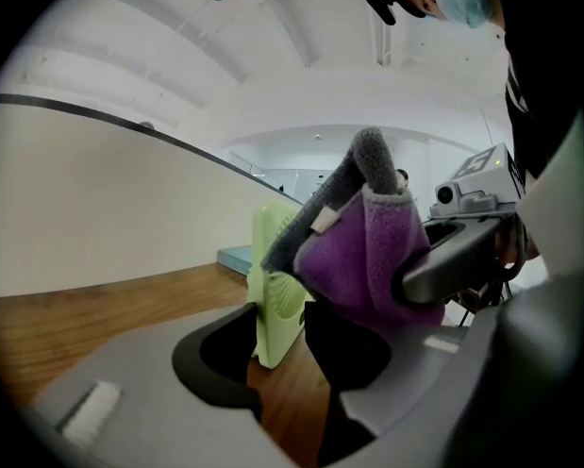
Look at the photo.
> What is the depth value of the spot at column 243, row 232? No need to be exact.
Looks like 44 centimetres.
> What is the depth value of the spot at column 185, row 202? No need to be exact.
Looks like 25 centimetres.
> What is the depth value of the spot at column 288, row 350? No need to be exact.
Looks like 14 centimetres.
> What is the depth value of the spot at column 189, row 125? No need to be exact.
Looks like 286 centimetres.
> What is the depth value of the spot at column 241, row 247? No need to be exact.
Looks like 43 centimetres.
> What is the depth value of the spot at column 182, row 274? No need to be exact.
Looks like 25 centimetres.
